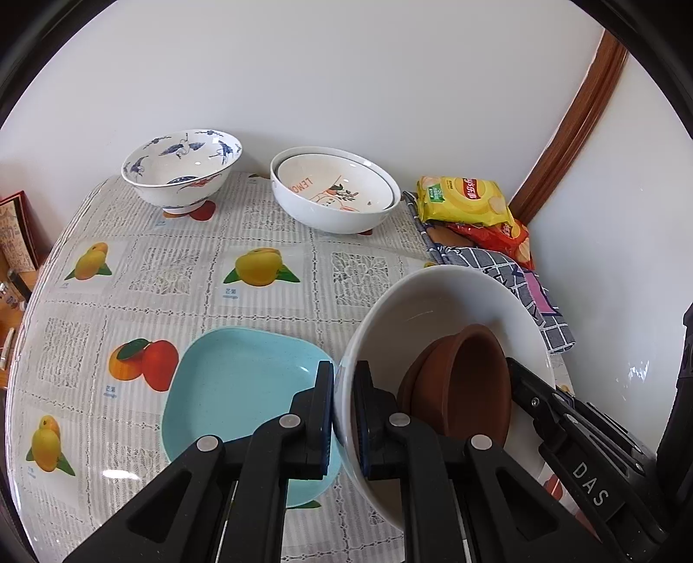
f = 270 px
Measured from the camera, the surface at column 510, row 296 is 12 centimetres away.
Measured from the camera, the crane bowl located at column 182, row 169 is 34 centimetres away.
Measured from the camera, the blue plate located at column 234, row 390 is 21 centimetres away.
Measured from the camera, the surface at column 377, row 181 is 40 centimetres away.
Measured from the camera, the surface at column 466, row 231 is 45 centimetres away.
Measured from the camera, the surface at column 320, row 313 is 29 centimetres away.
